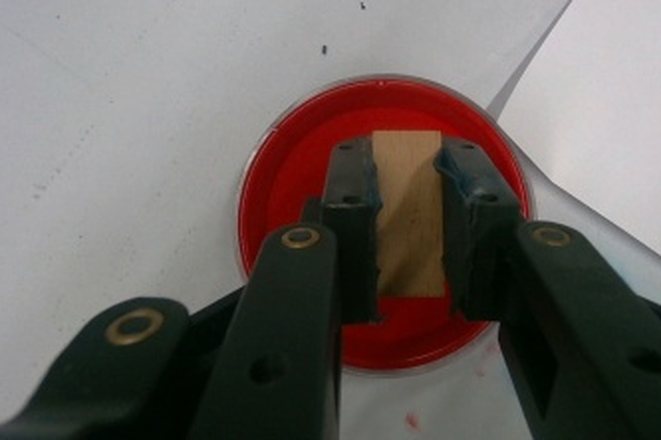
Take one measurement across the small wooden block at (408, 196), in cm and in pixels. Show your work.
True span ≈ 3.9 cm
Edges: (406, 130), (411, 295)
Apparent span = √((411 - 406)² + (295 - 130)²) = 165 px
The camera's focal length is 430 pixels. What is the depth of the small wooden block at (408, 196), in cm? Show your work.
Depth = focal length × true span / apparent span = 430 × 3.9 / 165 = 10.2 cm
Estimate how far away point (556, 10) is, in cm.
13.0
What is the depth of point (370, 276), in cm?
8.4
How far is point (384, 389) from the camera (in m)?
0.121
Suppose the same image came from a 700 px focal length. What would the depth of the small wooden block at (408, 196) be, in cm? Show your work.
Depth = focal length × true span / apparent span = 700 × 3.9 / 165 = 16.5 cm
